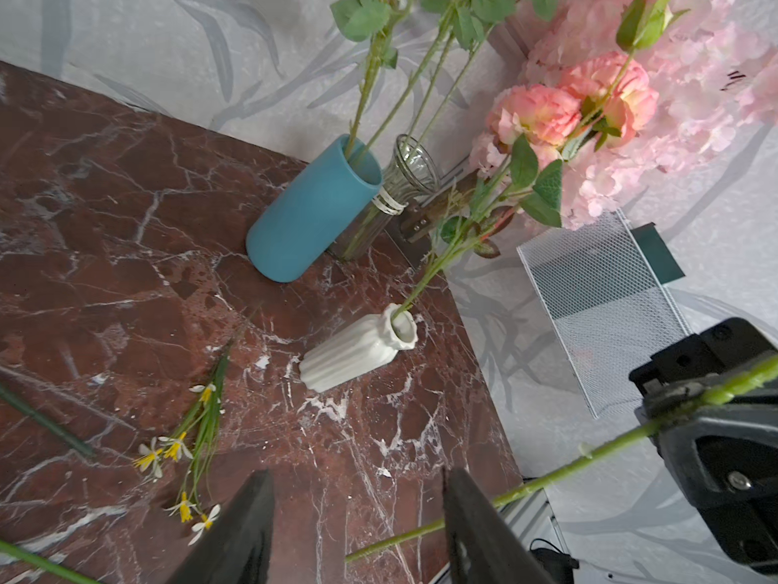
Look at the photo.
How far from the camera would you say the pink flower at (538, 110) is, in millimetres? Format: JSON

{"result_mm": 259}

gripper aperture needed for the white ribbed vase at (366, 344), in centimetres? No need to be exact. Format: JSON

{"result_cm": 6}

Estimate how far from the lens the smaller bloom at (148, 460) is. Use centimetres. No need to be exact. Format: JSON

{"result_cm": 32}

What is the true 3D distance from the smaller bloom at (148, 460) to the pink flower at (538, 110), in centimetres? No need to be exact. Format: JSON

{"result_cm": 45}

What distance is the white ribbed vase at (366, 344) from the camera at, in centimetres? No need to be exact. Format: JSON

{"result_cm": 38}

